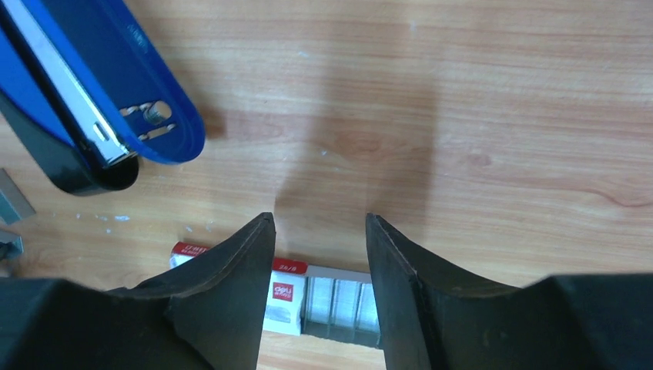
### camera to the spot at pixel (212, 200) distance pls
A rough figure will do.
The spot at pixel (212, 200) sits about 0.16 m away.

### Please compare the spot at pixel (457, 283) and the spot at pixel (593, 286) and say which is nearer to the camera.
It's the spot at pixel (593, 286).

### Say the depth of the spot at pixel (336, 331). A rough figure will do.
Looks like 0.17 m.

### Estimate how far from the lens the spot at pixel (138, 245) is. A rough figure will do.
Estimated at 0.18 m.

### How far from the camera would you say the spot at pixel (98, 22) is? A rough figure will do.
Close to 0.12 m.

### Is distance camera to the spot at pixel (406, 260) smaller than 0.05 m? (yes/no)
no

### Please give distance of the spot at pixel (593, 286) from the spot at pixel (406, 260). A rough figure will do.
It comes to 0.06 m.

